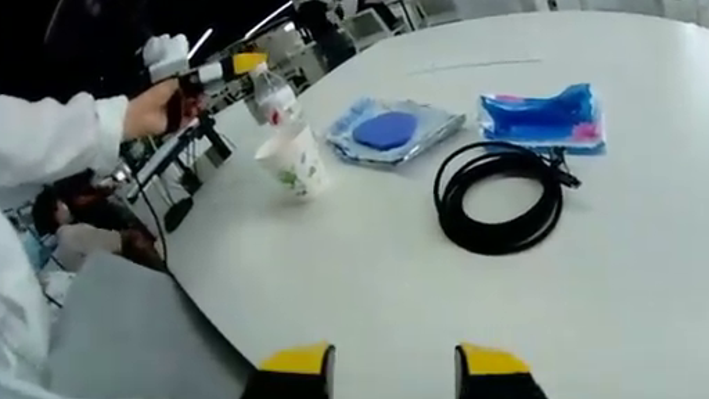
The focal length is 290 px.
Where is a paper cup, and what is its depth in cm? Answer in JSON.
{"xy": [290, 154], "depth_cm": 29.7}
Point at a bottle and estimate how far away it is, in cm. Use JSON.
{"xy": [274, 97], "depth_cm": 40.8}
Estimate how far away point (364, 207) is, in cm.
29.7
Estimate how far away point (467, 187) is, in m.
0.25
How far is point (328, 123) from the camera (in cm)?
52.7
